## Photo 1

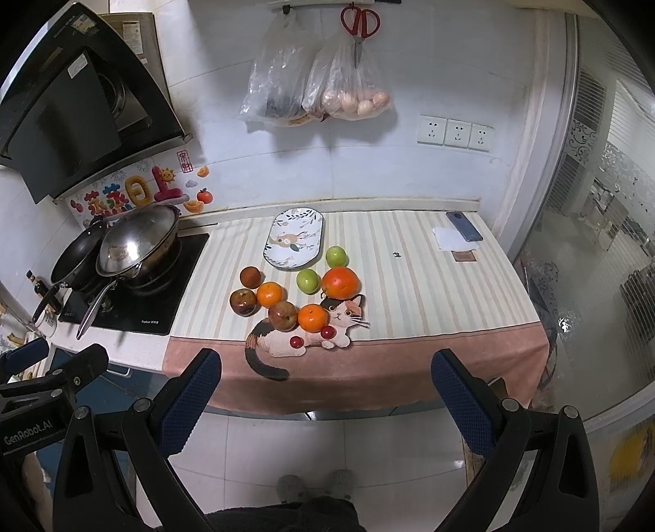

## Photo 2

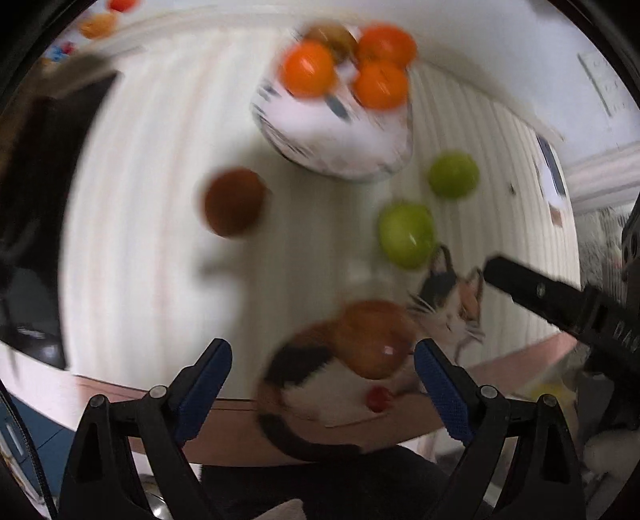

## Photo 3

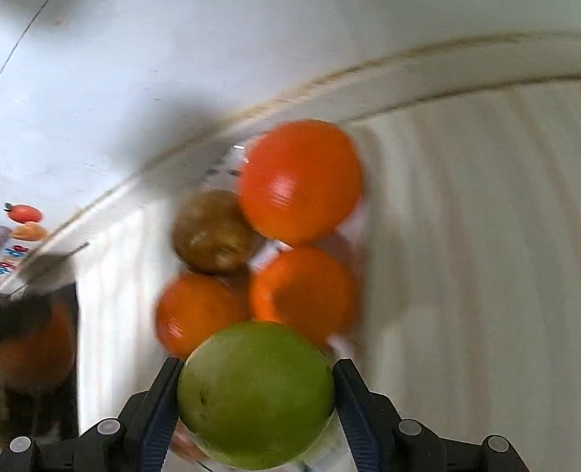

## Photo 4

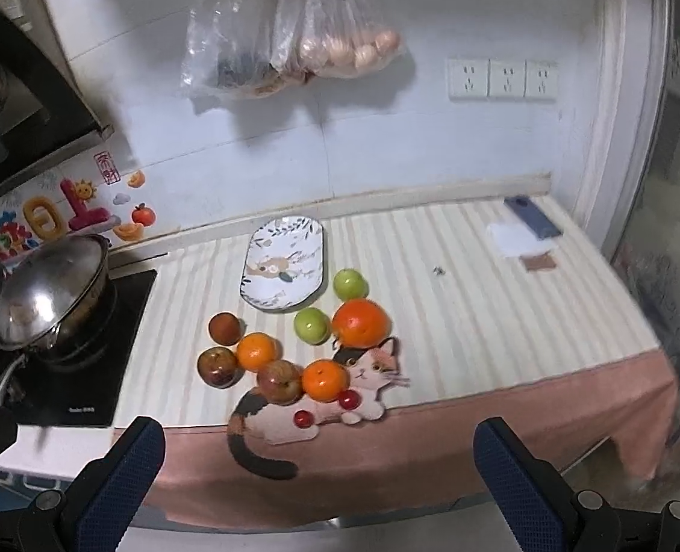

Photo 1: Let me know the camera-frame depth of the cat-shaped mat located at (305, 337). 54.7cm
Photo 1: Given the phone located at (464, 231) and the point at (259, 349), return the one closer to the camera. the point at (259, 349)
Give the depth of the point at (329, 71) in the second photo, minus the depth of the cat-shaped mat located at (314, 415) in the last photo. -34.6cm
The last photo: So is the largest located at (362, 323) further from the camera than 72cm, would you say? no
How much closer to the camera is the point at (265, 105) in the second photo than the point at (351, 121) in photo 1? 43.5cm
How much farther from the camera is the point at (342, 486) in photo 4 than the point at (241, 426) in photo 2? 26.9cm
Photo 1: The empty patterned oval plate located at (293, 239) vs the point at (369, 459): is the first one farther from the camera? no
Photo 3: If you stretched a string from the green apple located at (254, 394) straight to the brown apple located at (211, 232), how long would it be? 14.6cm
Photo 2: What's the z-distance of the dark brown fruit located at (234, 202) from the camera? 15.5cm
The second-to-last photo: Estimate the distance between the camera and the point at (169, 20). 16.9cm
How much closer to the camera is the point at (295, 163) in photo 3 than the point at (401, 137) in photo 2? 5.0cm
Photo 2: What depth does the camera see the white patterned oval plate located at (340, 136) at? 21.9cm
